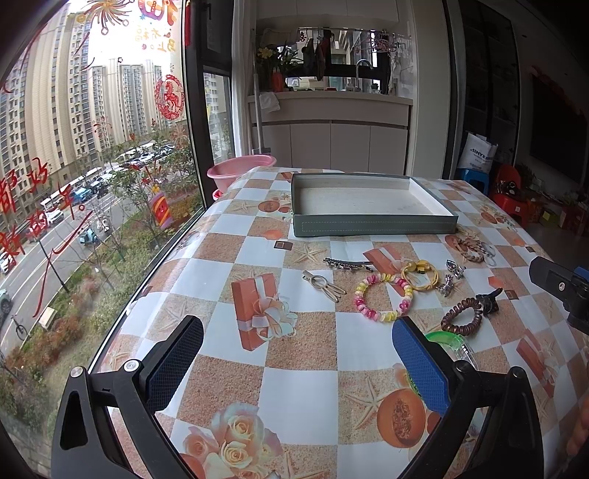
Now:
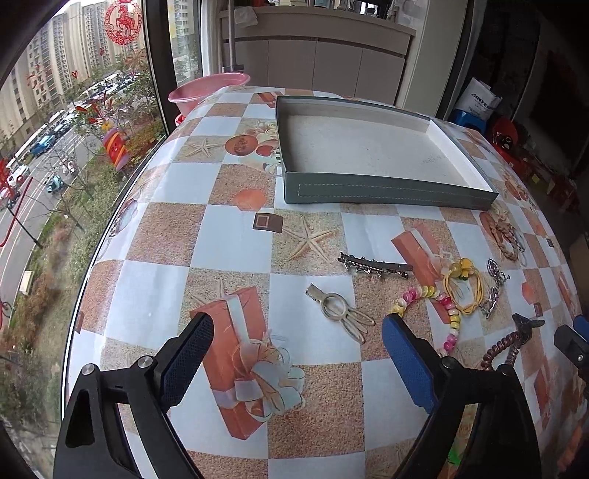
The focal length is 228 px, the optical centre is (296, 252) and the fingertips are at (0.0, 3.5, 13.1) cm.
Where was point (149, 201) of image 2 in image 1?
[208, 232]
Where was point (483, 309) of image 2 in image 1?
[440, 290]
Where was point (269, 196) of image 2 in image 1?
[285, 233]
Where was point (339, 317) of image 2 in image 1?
[321, 287]
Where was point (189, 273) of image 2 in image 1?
[233, 266]
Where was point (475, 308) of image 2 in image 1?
[430, 288]
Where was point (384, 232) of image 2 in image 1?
[358, 249]
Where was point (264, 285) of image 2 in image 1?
[278, 272]
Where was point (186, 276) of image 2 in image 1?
[231, 267]
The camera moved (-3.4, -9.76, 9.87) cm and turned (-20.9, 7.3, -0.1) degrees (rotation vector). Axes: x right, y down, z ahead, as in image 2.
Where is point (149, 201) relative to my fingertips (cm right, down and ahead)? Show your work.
Same point in image 1: (208, 232)
Lens distortion: too large to triangulate
Depth ≈ 19.0 cm
Right of the camera ≈ -14.9 cm
Down from the camera ≈ -5.1 cm
From the fingertips = (right, down, depth) - fingertips = (-14.9, -5.1, 19.0) - (0.0, 3.5, 13.1) = (-14.9, -8.6, 5.9) cm
Would closing now pinch that exact spot? no
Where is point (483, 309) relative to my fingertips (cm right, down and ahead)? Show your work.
Same point in image 1: (440, 290)
Lens distortion: too large to triangulate
Depth ≈ 15.6 cm
Right of the camera ≈ 17.7 cm
Down from the camera ≈ 5.4 cm
From the fingertips = (right, down, depth) - fingertips = (17.7, 5.4, 15.6) - (0.0, 3.5, 13.1) = (17.7, 1.9, 2.5) cm
Would closing now pinch that exact spot? no
